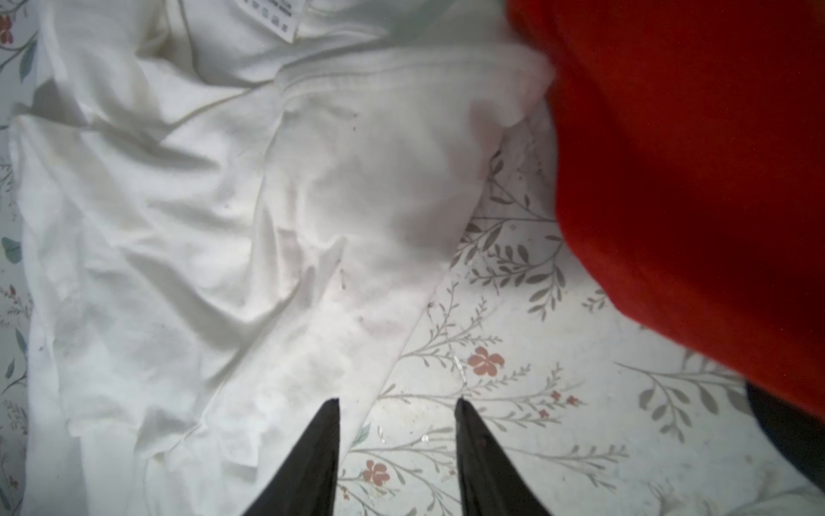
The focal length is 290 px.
Given the gripper's current pointing direction, how far ahead of the fingertips is the care label? (in cm) Answer: 9.3cm
Aligning with the care label. Lateral correction? Vertical correction? (in cm) Answer: Left 4.8cm; up 11.5cm
